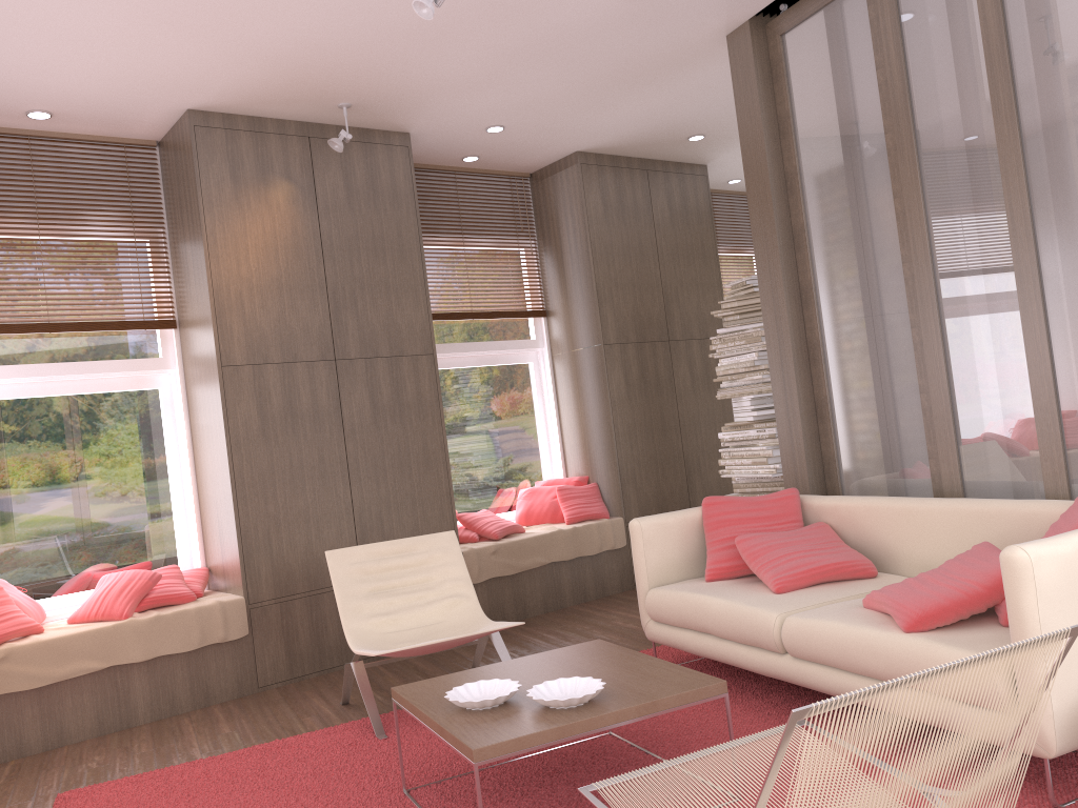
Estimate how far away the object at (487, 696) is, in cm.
299.3
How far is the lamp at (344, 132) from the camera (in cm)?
538.3
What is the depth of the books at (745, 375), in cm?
627.1
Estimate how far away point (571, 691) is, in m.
2.874
